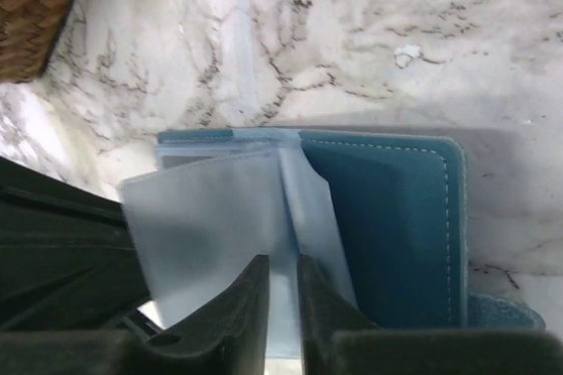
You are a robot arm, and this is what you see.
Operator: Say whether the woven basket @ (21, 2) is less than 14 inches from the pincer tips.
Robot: yes
